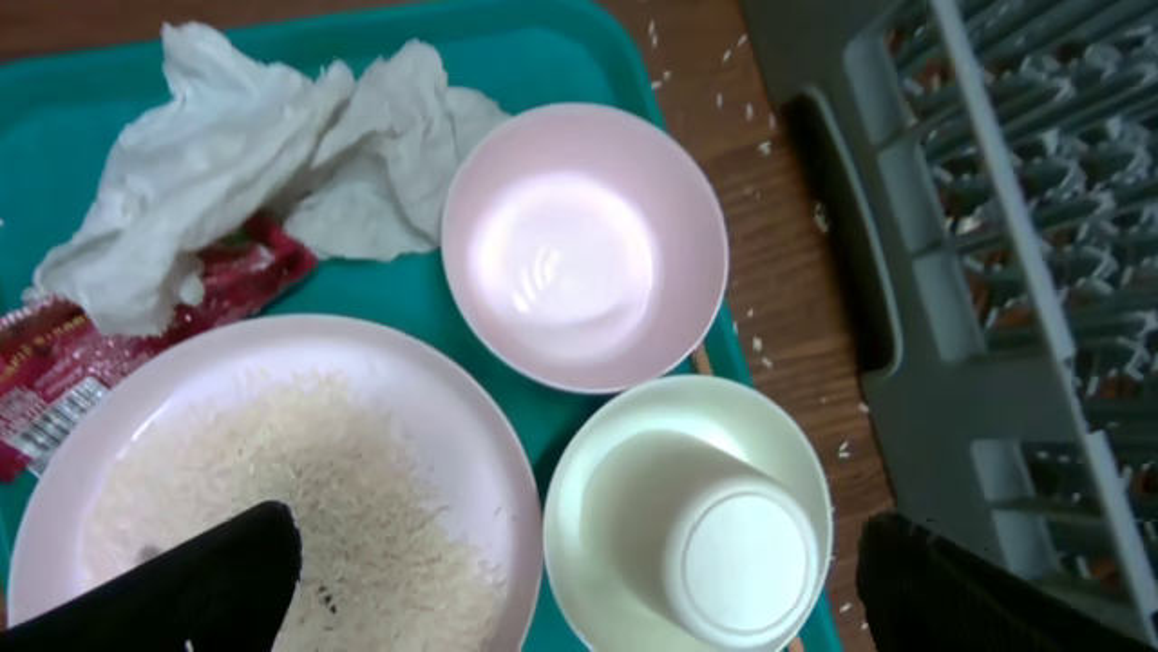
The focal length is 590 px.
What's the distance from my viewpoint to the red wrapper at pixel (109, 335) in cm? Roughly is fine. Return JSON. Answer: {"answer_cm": 20}
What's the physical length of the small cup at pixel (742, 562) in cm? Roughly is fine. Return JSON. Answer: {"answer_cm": 9}
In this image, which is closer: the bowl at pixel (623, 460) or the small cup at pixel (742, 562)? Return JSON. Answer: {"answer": "small cup"}
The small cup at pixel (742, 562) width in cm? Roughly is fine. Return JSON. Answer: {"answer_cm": 6}
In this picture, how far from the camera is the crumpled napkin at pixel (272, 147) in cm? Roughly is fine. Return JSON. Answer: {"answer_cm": 21}
